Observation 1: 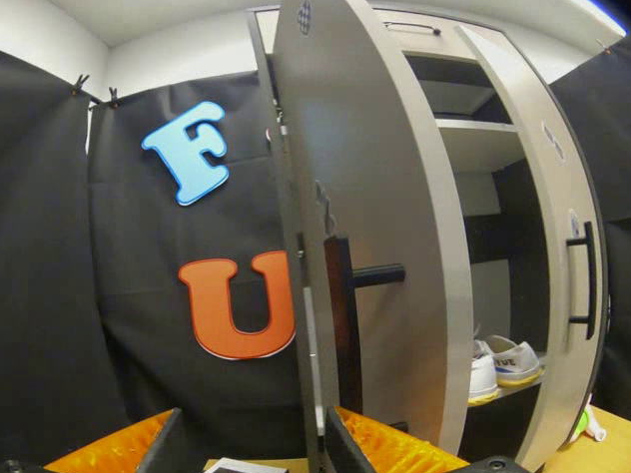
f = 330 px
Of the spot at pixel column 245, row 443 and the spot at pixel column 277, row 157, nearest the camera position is the spot at pixel column 277, row 157.
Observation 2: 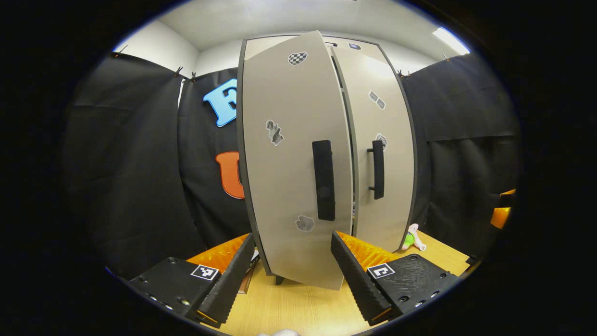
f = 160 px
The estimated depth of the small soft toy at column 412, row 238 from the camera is 51 cm.
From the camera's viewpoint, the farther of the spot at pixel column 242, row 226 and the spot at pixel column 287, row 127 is the spot at pixel column 242, row 226.
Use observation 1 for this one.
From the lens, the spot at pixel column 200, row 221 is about 83 cm away.
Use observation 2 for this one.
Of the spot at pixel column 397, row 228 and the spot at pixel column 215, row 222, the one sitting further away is the spot at pixel column 215, row 222.
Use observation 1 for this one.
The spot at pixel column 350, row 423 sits 12 cm from the camera.
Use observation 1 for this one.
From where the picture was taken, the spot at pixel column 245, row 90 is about 89 cm away.
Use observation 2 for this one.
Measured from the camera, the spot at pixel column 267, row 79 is 29 cm away.
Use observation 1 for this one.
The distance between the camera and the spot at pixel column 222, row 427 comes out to 72 cm.
